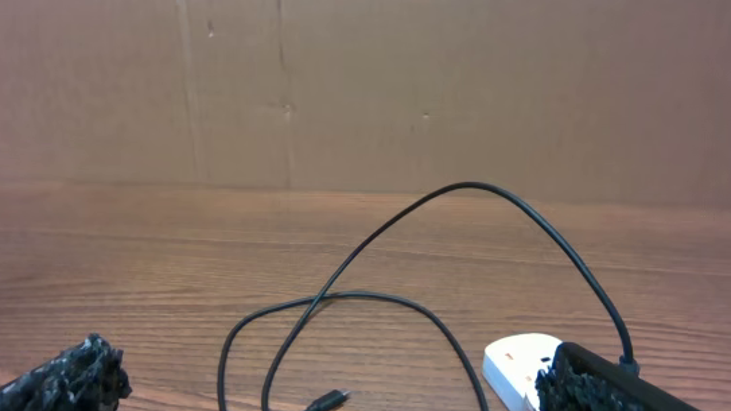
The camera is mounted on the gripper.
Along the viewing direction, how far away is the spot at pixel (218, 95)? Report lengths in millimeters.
604 mm
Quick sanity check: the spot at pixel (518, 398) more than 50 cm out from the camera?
no
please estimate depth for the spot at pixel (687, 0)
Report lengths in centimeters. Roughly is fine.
50 cm
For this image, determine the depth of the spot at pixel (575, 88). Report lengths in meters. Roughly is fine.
0.55 m
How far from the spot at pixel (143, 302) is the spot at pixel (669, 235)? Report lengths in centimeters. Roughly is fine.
58 cm
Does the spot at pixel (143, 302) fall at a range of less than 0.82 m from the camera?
yes
